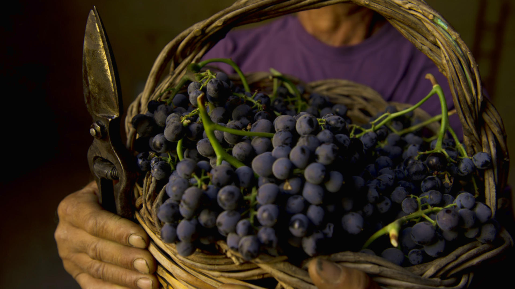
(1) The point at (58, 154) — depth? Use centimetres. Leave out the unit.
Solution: 89.7
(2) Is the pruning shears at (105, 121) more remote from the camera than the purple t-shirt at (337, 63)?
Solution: no
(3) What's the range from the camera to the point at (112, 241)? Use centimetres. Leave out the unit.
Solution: 34.5
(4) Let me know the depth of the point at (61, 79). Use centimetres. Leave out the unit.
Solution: 87.9
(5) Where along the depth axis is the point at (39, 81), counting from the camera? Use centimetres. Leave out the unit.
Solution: 83.5
